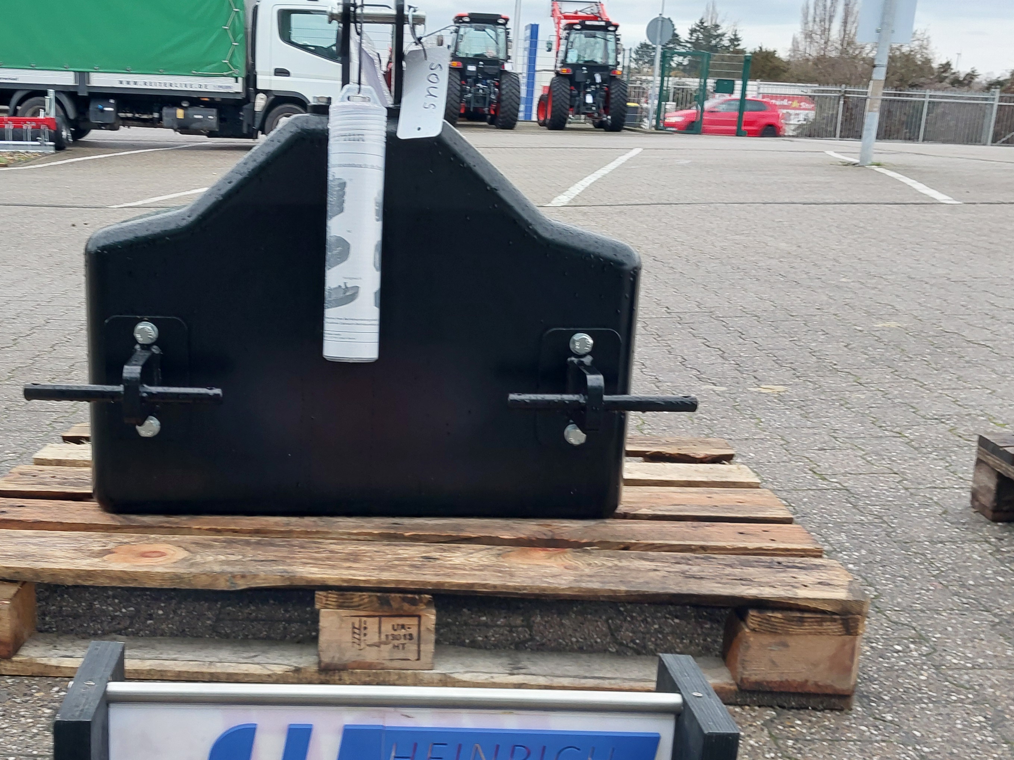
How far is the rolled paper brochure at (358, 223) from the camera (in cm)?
155.1
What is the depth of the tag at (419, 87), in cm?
159.0
